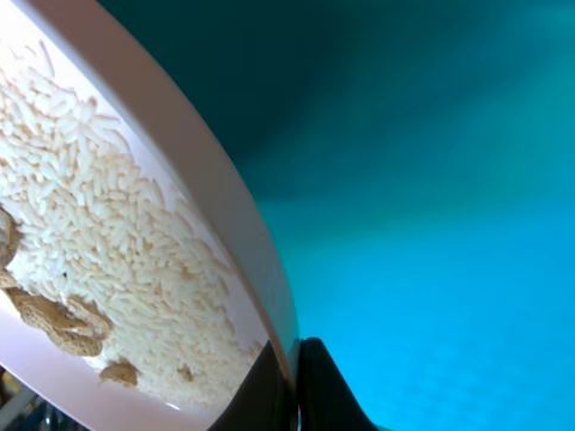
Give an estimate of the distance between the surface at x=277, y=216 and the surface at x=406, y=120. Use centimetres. It's about 8.1 cm.
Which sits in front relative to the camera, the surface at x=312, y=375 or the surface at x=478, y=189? Closer: the surface at x=312, y=375
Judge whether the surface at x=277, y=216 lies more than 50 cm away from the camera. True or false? false
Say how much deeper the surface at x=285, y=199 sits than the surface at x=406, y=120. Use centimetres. My estimate is 4.0 cm.
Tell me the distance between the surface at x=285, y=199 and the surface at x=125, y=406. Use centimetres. I get 11.2 cm.
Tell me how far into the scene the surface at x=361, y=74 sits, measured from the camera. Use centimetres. I'd say 15.1 cm.
